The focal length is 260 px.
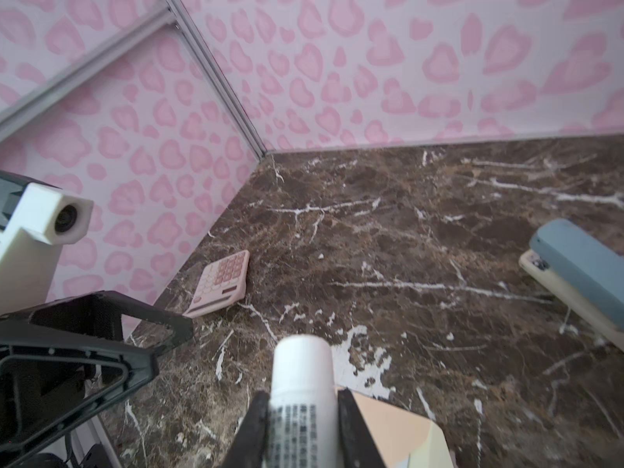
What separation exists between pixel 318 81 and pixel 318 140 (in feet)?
0.502

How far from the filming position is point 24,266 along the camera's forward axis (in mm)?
150

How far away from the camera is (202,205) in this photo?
29.85 inches

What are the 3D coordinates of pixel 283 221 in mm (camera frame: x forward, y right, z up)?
(586, -65, 26)

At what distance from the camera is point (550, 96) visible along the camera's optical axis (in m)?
0.427

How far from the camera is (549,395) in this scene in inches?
10.31

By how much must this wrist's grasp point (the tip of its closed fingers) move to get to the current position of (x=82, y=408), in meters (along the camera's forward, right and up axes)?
(0.035, -0.112, -0.033)

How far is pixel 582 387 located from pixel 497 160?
32.0cm

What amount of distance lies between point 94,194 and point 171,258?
22.7 centimetres

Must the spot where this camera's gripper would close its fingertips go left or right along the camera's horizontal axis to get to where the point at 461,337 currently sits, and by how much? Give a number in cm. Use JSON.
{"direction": "right", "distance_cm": 18.2}

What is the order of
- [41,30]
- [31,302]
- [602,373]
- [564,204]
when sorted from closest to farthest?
1. [31,302]
2. [602,373]
3. [564,204]
4. [41,30]

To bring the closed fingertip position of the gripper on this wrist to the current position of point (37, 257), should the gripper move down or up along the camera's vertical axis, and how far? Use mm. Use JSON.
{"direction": "up", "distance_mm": 37}

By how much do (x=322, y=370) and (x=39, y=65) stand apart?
71.9 centimetres

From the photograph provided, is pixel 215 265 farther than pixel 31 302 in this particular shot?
Yes

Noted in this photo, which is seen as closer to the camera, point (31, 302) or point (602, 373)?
point (31, 302)

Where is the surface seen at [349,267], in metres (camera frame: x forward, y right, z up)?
(0.441, 0.061, -0.052)

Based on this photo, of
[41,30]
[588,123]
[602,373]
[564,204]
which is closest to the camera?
[602,373]

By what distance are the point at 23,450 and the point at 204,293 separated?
0.402m

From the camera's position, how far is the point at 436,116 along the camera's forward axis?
534 millimetres

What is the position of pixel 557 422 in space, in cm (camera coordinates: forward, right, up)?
(25.0, 22.3, -16.1)

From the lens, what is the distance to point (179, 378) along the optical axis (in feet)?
1.459

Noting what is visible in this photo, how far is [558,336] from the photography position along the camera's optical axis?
28.6 cm

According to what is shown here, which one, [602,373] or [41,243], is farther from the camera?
[602,373]

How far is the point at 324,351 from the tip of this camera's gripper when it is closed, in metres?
0.015

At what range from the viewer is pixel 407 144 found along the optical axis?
56.7cm

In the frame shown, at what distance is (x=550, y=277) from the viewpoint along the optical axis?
30.8 centimetres

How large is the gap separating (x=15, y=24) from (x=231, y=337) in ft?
2.101
